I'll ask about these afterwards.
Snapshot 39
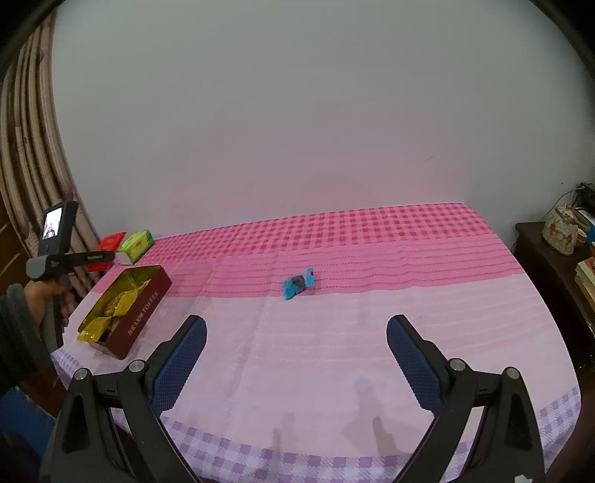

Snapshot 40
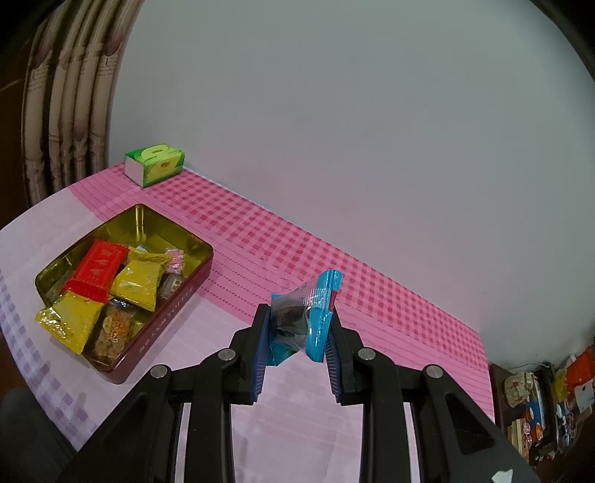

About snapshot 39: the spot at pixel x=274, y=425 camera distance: 0.200 meters.
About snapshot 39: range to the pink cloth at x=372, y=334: 0.276 meters.
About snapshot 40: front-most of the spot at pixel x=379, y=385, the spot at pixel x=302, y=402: The spot at pixel x=379, y=385.
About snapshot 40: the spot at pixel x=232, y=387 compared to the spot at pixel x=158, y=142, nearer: The spot at pixel x=232, y=387.
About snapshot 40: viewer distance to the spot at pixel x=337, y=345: 0.085 meters.
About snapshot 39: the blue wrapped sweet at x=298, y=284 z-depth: 0.376 meters.
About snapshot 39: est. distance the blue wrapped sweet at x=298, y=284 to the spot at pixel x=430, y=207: 0.414 meters.
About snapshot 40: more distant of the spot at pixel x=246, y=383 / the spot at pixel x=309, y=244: The spot at pixel x=309, y=244.
